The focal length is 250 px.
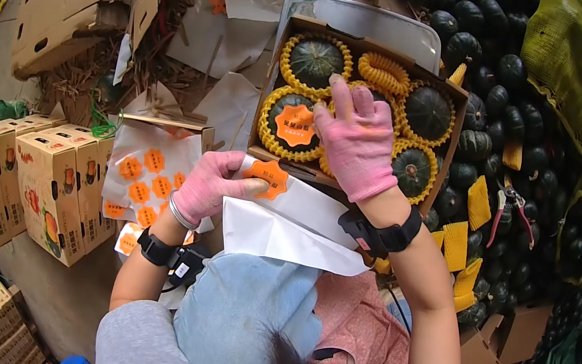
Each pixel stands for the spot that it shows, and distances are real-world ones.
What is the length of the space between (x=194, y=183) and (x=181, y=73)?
328mm

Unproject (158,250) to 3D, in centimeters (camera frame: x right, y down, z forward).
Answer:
(-16.8, 8.9, 27.8)

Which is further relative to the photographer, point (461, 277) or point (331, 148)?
point (461, 277)

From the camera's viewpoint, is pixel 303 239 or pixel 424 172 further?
pixel 424 172

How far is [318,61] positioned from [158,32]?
14.11 inches

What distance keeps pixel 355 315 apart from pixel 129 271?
39.1cm

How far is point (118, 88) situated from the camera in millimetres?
451

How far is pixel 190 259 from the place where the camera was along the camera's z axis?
0.29 metres

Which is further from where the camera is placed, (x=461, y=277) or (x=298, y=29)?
(x=461, y=277)

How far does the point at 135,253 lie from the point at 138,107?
38.7cm

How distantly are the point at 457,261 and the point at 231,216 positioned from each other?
0.54 meters

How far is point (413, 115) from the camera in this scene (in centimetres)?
33.1

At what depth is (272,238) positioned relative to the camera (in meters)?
0.26

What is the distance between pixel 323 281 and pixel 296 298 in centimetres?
21.7

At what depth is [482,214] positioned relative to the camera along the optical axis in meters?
0.45

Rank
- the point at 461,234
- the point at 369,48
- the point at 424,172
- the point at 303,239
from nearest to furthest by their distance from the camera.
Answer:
1. the point at 303,239
2. the point at 369,48
3. the point at 424,172
4. the point at 461,234

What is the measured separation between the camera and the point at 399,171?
35.1 centimetres

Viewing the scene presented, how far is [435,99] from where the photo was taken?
31.6 centimetres

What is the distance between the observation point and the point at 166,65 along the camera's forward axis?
17.92 inches

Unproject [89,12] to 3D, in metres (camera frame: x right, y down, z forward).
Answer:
(-0.409, -0.367, 0.296)

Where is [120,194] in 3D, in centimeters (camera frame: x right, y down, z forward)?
(-41.1, 3.2, 50.1)

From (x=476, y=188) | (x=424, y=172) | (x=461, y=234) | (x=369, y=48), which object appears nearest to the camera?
(x=369, y=48)

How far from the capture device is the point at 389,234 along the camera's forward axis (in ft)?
0.87
